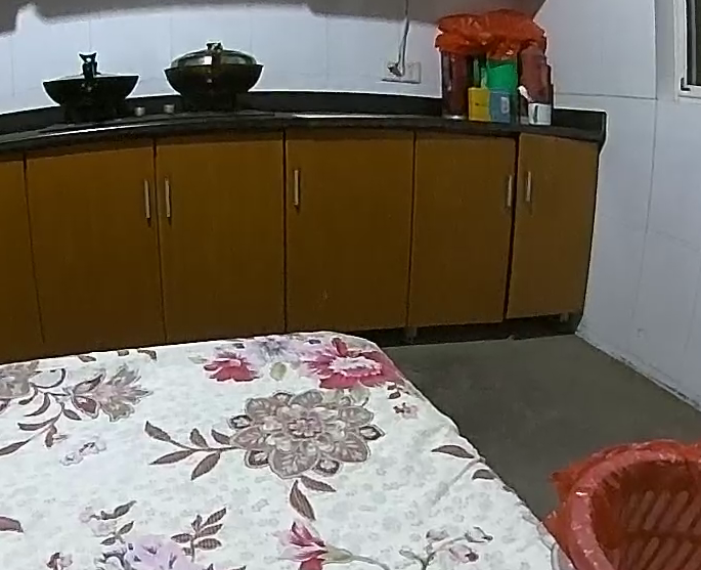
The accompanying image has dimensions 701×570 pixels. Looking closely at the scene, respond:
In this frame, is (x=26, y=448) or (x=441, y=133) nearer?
(x=26, y=448)

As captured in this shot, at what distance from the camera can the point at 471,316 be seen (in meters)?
2.19

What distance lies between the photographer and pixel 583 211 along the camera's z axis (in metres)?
2.23

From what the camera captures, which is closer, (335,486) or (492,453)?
(335,486)

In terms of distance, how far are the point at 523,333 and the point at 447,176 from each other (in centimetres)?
69.8

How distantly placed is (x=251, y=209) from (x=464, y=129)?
29.11 inches

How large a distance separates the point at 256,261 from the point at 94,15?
3.754 ft

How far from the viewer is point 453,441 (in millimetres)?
502

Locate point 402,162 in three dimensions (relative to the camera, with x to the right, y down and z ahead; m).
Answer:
(0.168, -0.391, 1.968)

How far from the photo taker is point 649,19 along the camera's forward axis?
1852 mm

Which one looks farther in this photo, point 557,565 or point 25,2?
point 25,2

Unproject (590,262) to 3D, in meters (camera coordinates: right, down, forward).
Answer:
(0.917, -0.118, 2.293)

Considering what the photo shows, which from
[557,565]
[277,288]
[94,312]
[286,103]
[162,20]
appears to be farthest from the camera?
[286,103]

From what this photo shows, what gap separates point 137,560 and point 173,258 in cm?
153.7

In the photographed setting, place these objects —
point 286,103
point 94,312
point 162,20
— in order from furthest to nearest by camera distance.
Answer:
point 286,103, point 162,20, point 94,312

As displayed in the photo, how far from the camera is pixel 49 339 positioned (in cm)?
173.0

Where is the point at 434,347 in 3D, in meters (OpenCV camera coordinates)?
(0.287, 0.206, 2.133)

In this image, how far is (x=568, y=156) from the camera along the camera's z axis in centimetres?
215.2

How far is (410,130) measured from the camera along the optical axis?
195.4 centimetres

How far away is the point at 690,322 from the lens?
1811 millimetres

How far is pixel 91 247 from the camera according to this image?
171.7cm

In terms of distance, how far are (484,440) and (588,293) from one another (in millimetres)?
1023

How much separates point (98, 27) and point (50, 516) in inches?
84.21
